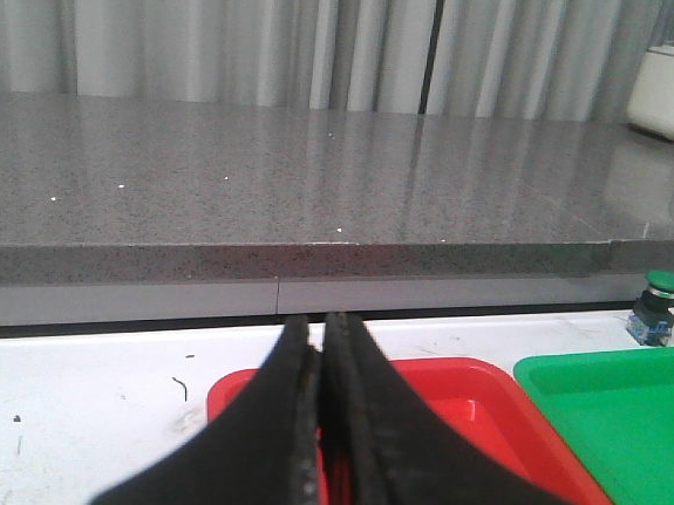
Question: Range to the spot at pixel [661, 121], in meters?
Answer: ~1.17 meters

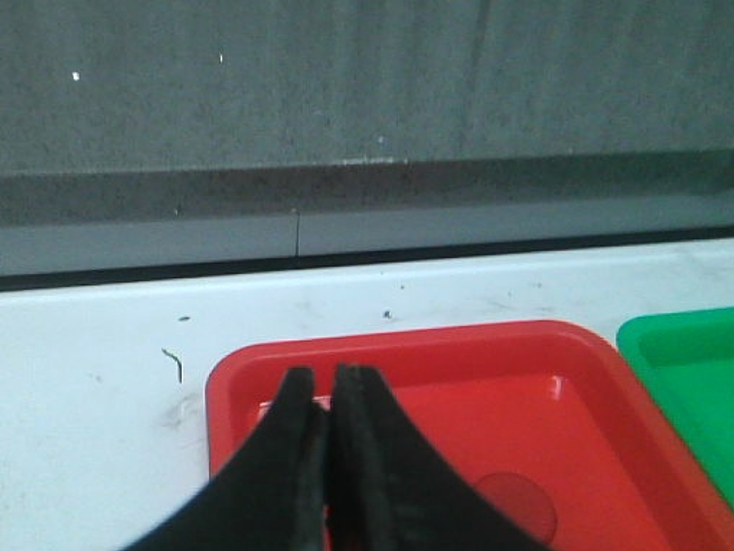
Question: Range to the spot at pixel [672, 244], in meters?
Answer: ~0.63 meters

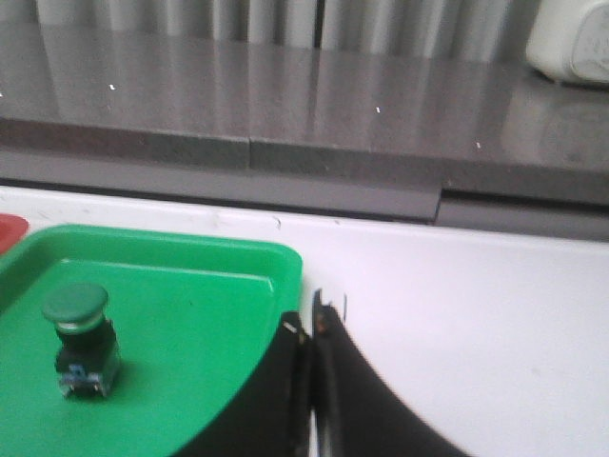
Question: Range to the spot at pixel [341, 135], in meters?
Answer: ~0.56 meters

